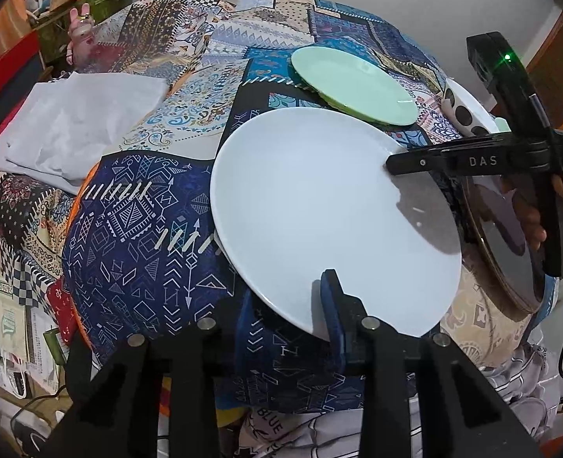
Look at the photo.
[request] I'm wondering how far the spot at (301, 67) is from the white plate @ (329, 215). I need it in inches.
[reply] 8.1 in
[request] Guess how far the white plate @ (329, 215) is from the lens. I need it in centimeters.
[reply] 15.7 cm
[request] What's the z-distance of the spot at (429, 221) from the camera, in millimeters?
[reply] 171 mm
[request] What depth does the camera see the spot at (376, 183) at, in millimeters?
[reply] 182 mm
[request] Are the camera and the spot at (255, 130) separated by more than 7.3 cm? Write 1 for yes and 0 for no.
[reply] 1
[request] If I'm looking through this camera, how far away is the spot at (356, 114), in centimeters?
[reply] 22.2 cm
